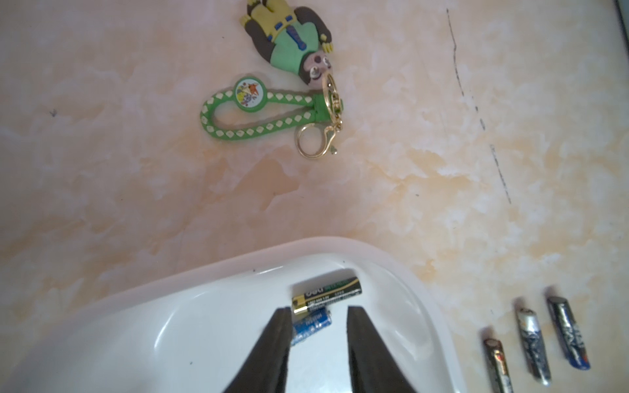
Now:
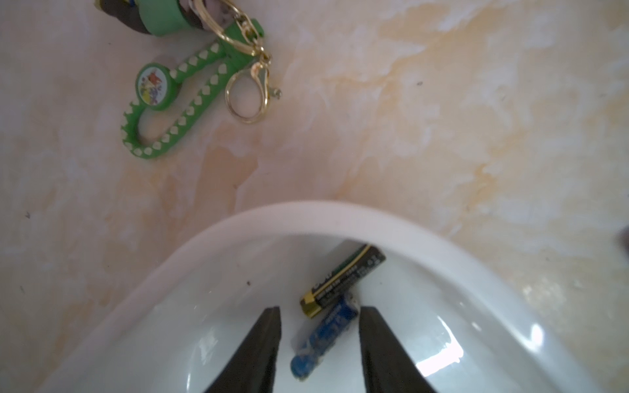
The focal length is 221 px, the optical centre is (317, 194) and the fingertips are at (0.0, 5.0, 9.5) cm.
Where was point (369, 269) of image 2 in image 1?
[349, 297]
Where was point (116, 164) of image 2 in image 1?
[178, 123]
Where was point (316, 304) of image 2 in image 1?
[305, 307]
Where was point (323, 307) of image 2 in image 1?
[308, 311]
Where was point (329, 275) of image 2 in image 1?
[321, 290]
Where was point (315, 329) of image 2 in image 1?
[294, 324]
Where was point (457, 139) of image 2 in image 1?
[424, 237]
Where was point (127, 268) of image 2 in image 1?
[141, 210]
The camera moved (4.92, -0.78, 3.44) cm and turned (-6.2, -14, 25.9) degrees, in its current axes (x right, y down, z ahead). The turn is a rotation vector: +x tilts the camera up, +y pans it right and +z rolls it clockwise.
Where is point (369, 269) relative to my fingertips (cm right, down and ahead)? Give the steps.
Match in image 1: (349, 297)
Lens distortion: small
Without the rotation = (349, 297) rotated by (6.2, 14, -25.9) degrees = (443, 240)
Disparity in x = 443 - 369 = 74 px
Pixels from centre = 443 - 317 = 126 px
Depth = (focal length * move right - pixels from centre * move ahead) / disparity = (221 * 4.92 - 126 * 3.44) / 74 = (1087.32 - 433.44) / 74 = 653.88 / 74 = 8.8 cm
Right of the camera ~ 2.1 cm
Down from the camera ~ 2.8 cm
Offset = (right, down, depth) - fingertips = (2.1, 2.8, 8.8) - (0.0, 5.0, 9.5) = (2.1, -2.2, -0.7) cm
Between the fingers? no
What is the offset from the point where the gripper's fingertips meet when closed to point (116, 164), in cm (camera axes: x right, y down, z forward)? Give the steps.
Match in image 1: (178, 123)
Lens distortion: small
Without the rotation = (178, 123) rotated by (6.2, 14, -25.9) degrees = (221, 158)
Disparity in x = 221 - 116 = 105 px
Pixels from centre = 221 - 317 = -96 px
Depth = (focal length * move right - pixels from centre * move ahead) / disparity = (221 * 4.92 - (-96) * 3.44) / 105 = (1087.32 - (-330.24)) / 105 = 1417.56 / 105 = 13.5 cm
Right of the camera = (x - centre x) * depth / focal length = (116 - 317) * 13.5 / 221 = -12.3 cm
Down from the camera = (y - centre y) * depth / focal length = (164 - 194) * 13.5 / 221 = -1.8 cm
Offset = (right, down, depth) - fingertips = (-12.3, -1.8, 13.5) - (0.0, 5.0, 9.5) = (-12.3, -6.8, 4.0) cm
Between the fingers? no
